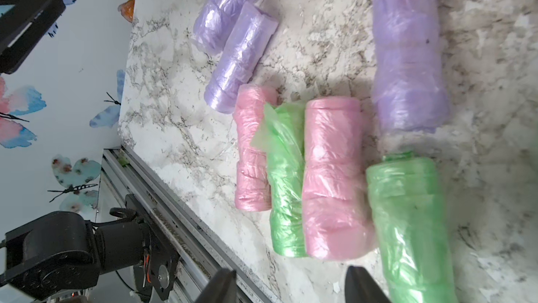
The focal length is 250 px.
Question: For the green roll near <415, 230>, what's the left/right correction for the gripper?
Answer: That's 2.7 inches to the right.

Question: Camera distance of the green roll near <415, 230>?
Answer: 5.1 inches or so.

